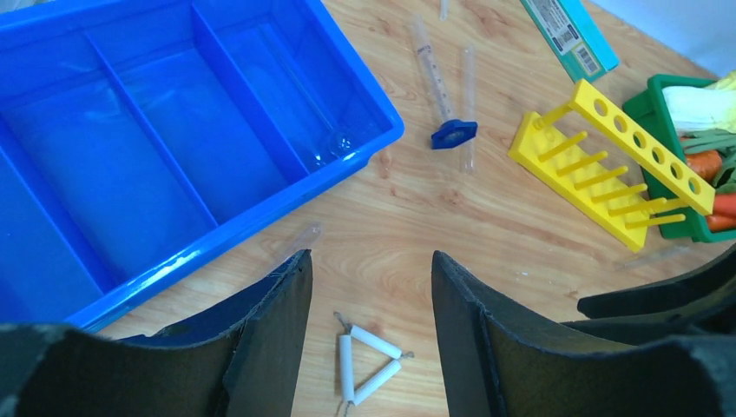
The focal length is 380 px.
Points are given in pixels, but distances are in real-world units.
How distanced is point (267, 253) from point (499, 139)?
31.8 centimetres

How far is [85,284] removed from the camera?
283 millimetres

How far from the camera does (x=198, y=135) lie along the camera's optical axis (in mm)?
343

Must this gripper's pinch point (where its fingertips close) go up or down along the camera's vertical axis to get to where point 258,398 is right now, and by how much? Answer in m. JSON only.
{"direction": "down", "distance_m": 0.021}

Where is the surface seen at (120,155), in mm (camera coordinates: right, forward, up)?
(-216, 315, 48)

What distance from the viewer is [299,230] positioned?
35.8 cm

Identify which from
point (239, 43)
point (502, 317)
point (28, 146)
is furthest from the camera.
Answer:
point (239, 43)

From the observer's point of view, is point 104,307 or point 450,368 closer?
point 450,368

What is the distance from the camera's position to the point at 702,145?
51.4 cm

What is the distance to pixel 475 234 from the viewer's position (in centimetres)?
42.9

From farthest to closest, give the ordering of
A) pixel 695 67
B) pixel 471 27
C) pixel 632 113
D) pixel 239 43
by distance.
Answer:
pixel 695 67, pixel 632 113, pixel 471 27, pixel 239 43

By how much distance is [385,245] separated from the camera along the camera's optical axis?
1.268 feet

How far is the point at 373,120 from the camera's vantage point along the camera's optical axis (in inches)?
13.44

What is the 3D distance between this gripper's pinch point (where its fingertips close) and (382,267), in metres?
0.233

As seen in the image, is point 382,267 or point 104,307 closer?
point 104,307

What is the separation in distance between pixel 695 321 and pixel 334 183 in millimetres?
288

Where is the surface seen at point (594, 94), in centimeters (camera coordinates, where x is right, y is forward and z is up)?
(24.9, 42.3, 13.4)

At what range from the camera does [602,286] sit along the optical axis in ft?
1.572

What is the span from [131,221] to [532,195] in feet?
1.427

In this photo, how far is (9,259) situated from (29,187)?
73 mm

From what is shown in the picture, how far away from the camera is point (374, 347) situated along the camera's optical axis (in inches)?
13.73

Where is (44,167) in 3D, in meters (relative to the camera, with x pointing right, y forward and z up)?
(-0.262, 0.294, 0.036)

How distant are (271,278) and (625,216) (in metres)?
0.543

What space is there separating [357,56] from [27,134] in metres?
0.273

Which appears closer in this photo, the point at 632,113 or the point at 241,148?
the point at 241,148

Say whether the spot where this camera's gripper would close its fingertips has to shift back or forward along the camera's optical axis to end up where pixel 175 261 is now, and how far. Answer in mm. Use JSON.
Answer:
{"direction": "forward", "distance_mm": 89}

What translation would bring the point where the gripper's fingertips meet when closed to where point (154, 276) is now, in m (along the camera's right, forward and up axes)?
(-0.136, 0.083, -0.023)
